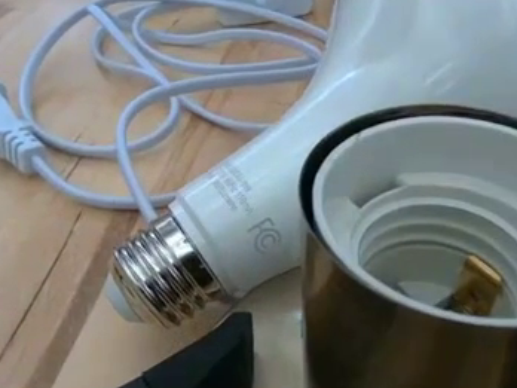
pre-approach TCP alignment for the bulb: 2.3 cm right, 6.3 cm up
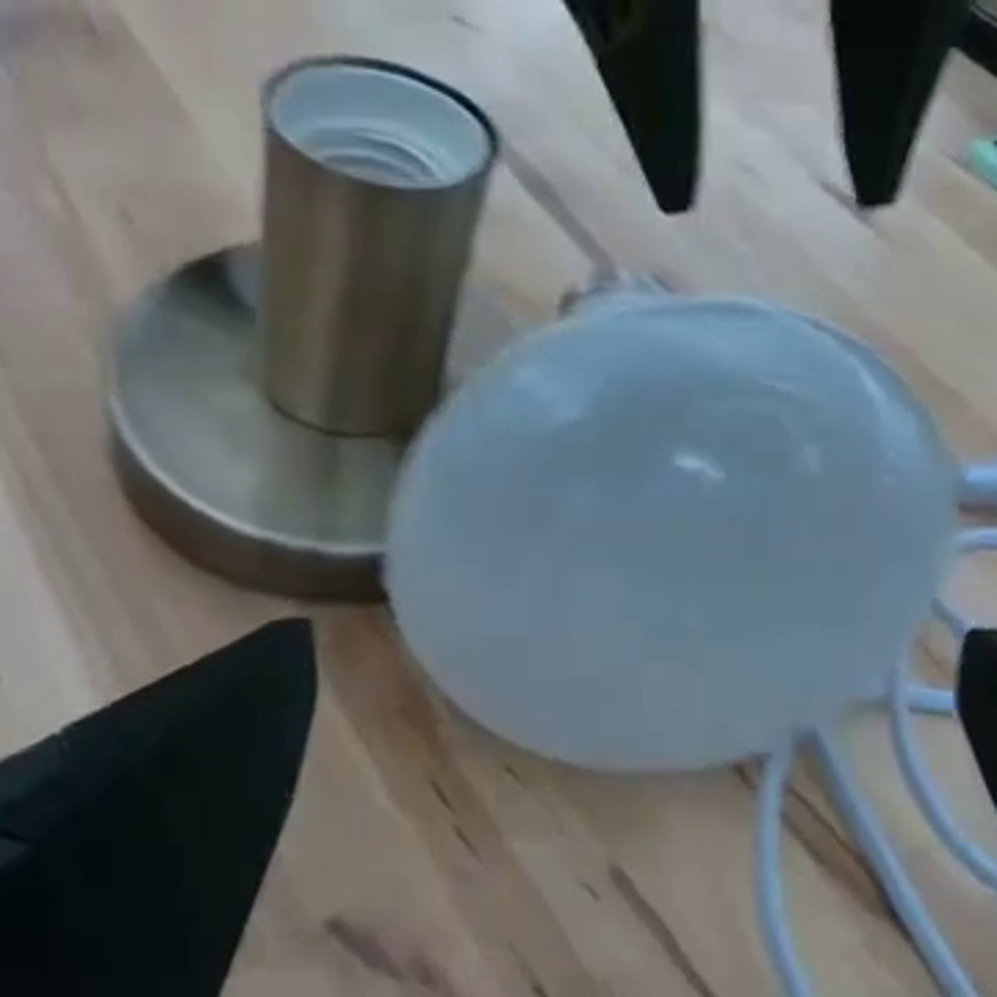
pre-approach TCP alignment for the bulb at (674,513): 0.7 cm right, 0.4 cm up
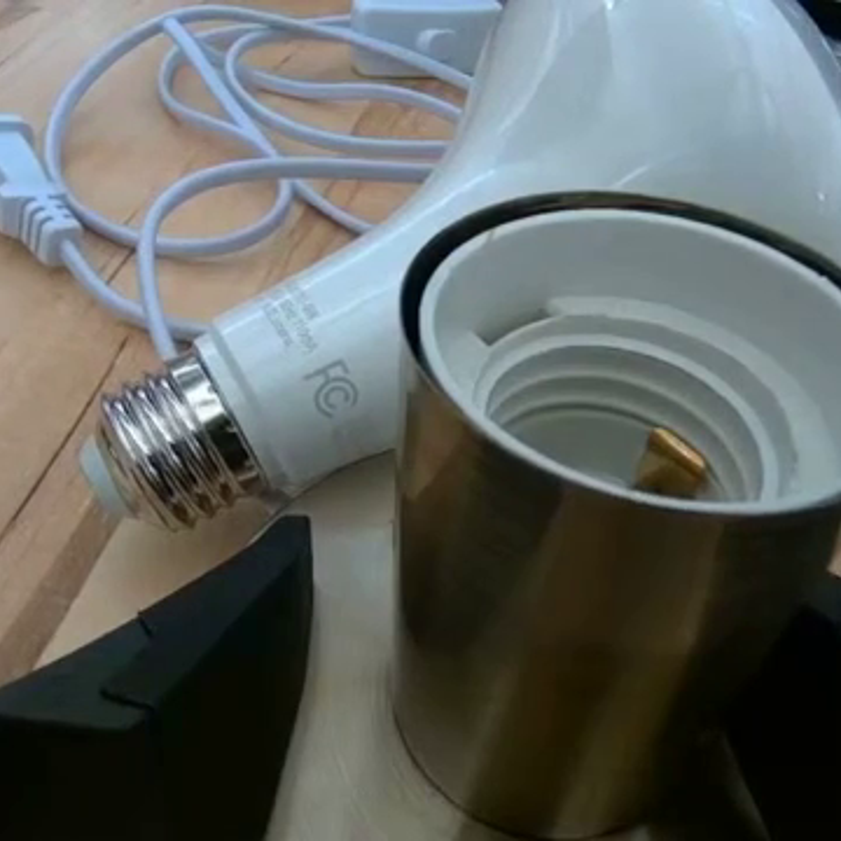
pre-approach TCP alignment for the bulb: 2.4 cm right, 6.4 cm up
